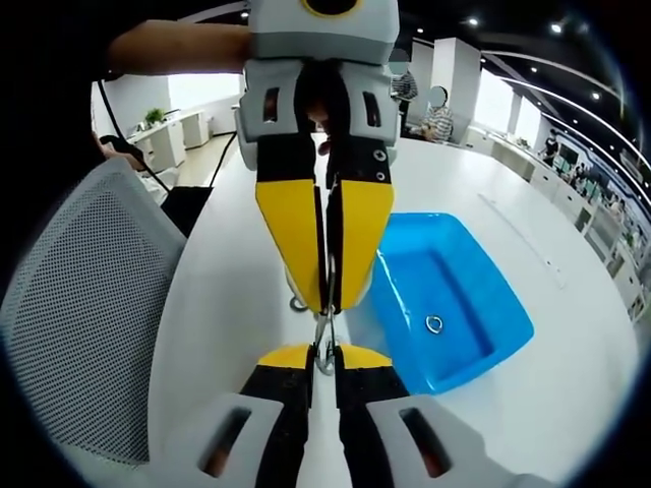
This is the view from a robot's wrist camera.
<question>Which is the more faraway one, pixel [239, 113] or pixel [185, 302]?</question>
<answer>pixel [185, 302]</answer>
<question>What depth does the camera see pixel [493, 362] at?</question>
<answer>9.5 cm</answer>
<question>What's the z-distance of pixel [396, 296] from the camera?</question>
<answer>14.2 cm</answer>
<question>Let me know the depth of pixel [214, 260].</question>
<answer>22.2 cm</answer>
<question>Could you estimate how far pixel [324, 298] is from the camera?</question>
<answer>7.4 cm</answer>
